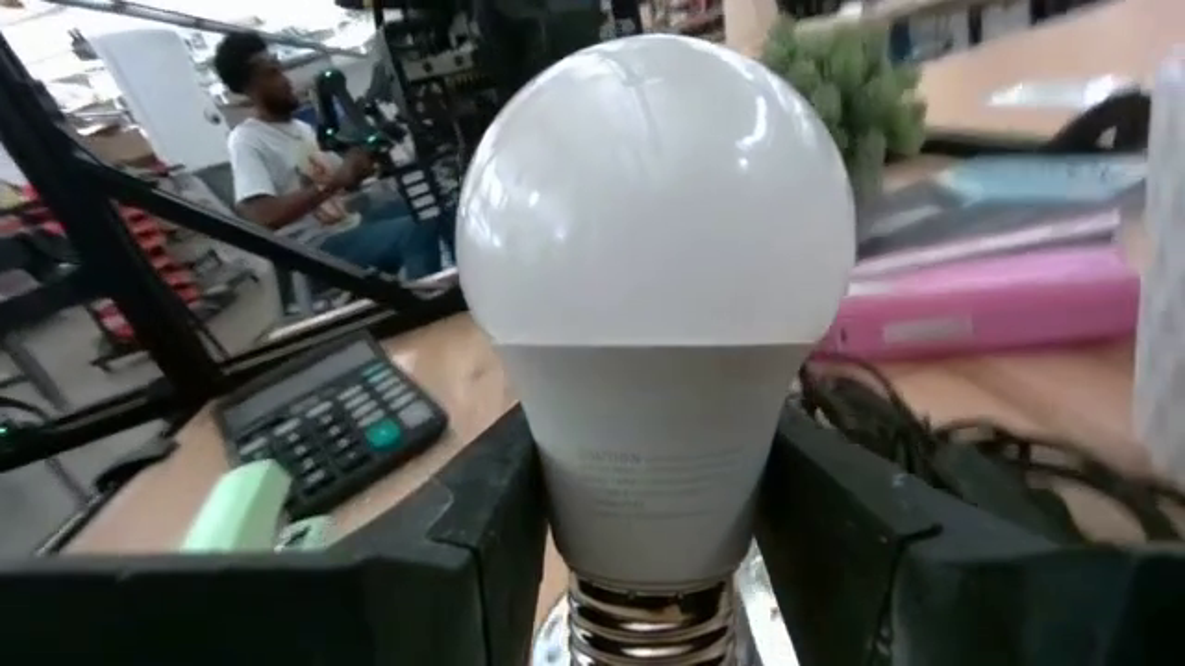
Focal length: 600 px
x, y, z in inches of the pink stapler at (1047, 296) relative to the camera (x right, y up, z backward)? (7.6, 0.5, -10.0)
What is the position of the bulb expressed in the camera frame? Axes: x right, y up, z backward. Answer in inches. (0.3, 0.5, -2.7)
